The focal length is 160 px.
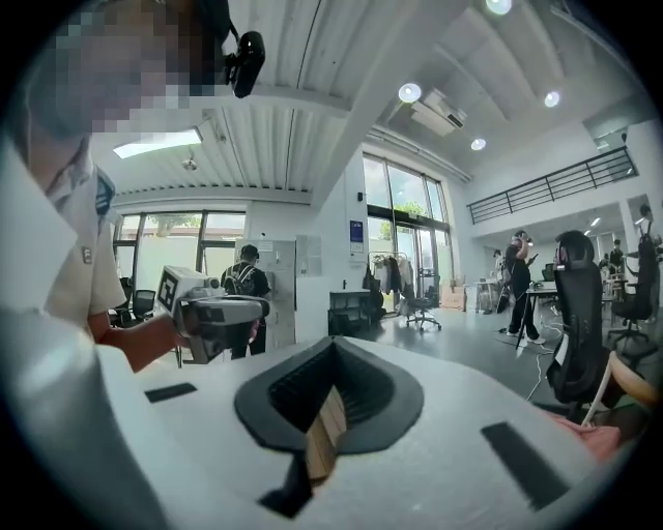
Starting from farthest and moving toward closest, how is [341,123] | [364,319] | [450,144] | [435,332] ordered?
[450,144], [364,319], [435,332], [341,123]

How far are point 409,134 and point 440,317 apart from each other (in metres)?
5.03

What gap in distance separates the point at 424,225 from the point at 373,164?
2272 mm

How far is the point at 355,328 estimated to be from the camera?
2740mm

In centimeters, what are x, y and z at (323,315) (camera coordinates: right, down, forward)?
(-11.9, 85.6, 230.3)

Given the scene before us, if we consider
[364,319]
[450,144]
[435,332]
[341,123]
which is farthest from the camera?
[450,144]

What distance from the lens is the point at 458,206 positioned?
4510 mm

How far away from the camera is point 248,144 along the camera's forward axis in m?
1.57

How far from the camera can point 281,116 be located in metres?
1.27

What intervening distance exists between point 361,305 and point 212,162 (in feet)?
11.41

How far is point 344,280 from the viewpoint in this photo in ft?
9.73

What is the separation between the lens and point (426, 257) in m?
4.05

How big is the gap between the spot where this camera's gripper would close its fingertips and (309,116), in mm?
1964

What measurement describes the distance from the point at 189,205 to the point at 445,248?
682.4cm

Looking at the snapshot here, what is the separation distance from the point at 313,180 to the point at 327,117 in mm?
1242

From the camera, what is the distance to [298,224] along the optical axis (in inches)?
112.81

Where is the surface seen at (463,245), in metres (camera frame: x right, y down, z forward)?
(4.382, -0.440, 4.293)

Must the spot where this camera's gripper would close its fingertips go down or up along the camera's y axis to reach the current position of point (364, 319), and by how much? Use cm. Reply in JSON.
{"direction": "down", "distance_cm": 110.7}

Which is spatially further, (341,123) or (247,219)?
(247,219)

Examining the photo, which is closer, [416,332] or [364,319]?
[416,332]

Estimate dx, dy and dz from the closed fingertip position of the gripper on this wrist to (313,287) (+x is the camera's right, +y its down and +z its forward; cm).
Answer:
(-26.5, 37.0, 220.7)

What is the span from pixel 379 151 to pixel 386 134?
1.716 feet

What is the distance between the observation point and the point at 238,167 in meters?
1.96

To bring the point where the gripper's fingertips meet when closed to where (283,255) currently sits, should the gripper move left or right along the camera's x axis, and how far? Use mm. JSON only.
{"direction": "left", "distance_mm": 716}

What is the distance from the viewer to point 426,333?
2285 millimetres

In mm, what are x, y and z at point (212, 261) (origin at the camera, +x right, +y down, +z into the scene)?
(-2291, 44, 2608)
